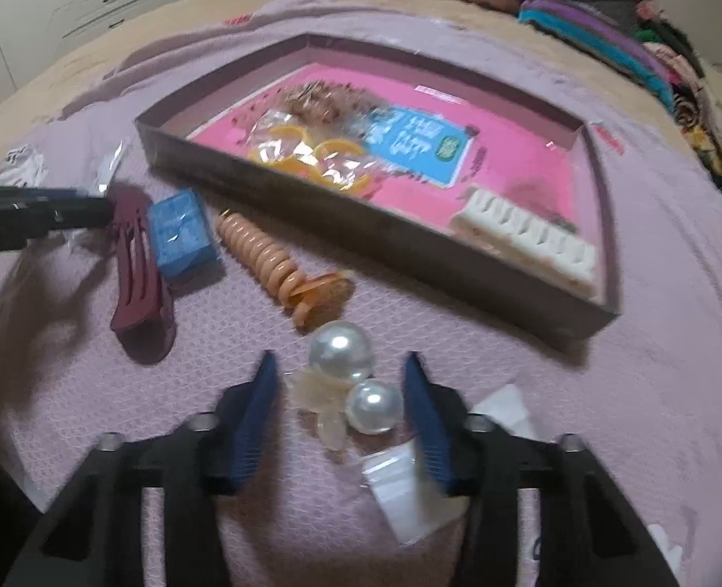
pixel (x=149, y=292) further from lens than pixel (x=478, y=72)
Answer yes or no.
No.
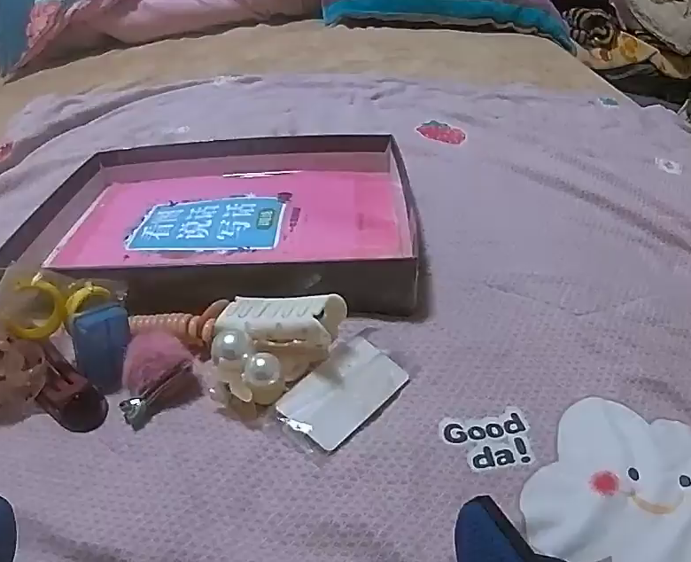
pixel (x=611, y=371) further from lens than pixel (x=168, y=87)
Answer yes or no.
No.
